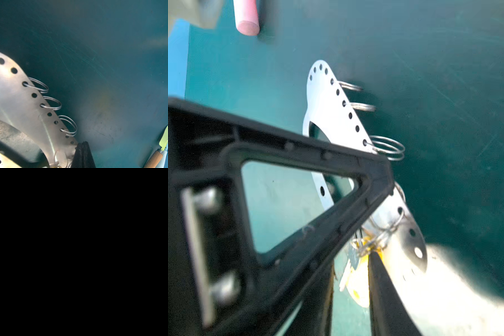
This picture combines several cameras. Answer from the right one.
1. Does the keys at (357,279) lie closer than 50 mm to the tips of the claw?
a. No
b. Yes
b
